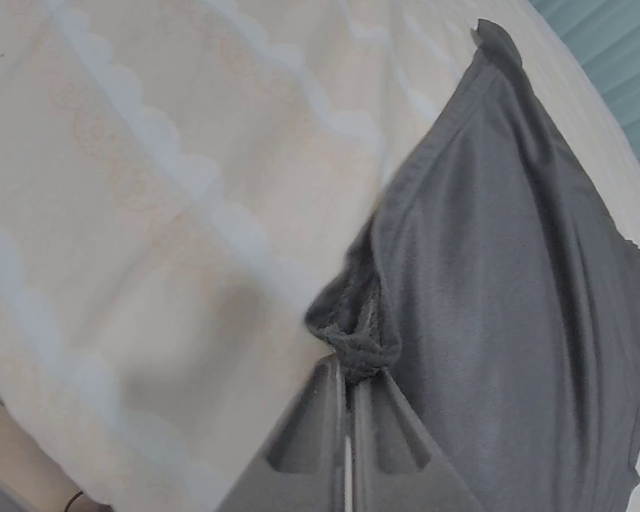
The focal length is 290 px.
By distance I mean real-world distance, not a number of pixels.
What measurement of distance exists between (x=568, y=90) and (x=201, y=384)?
2.376 ft

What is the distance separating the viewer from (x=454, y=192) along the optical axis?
15.2 centimetres

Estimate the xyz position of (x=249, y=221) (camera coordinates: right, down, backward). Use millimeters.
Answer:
(-28, -13, -112)

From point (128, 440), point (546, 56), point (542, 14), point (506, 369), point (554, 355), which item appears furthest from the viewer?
point (542, 14)

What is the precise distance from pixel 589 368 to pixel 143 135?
0.325 meters

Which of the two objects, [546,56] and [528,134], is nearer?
[528,134]

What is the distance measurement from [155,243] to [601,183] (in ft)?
1.886

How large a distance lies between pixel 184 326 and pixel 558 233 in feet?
0.840

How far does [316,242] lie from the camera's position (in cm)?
12.1

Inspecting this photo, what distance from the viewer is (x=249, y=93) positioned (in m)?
0.120

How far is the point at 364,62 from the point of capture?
15.3 centimetres

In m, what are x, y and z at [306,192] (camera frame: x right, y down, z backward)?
(-0.006, -0.027, -0.123)

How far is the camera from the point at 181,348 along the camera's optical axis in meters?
0.094

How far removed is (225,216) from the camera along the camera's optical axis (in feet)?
0.355

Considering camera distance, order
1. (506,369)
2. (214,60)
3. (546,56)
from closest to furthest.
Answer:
(214,60) < (506,369) < (546,56)

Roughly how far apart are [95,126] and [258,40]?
9.4 cm

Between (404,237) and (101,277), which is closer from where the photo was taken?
(101,277)

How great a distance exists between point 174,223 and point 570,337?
0.885 ft

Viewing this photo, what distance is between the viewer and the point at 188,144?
0.349ft

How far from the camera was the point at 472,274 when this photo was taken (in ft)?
0.456

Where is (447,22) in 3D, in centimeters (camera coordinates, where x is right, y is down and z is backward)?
(13.2, -24.3, -22.4)

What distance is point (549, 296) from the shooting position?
0.175 m
